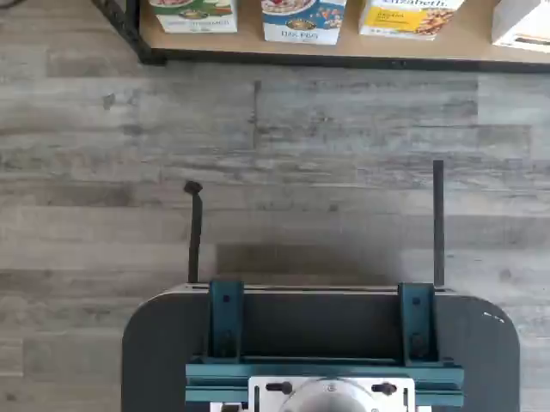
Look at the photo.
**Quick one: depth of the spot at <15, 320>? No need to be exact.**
99 cm

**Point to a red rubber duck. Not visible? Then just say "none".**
none

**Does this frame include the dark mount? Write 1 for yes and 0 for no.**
1

